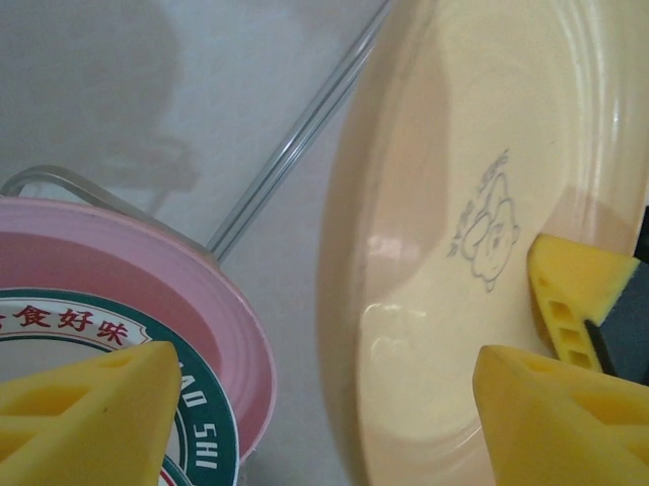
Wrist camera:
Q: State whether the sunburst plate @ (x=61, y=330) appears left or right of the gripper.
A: left
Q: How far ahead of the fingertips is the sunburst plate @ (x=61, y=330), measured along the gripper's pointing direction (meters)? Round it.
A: 0.06 m
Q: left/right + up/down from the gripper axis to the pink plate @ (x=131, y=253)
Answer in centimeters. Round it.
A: 9 cm to the left, then 2 cm down
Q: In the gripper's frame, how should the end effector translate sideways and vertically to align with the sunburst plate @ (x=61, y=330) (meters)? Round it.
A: 0.12 m to the left, then 0.04 m down
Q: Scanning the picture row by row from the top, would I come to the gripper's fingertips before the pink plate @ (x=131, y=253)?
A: no
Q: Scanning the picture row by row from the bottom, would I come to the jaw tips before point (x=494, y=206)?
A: yes
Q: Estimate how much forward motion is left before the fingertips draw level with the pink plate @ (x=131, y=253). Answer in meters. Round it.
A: 0.09 m
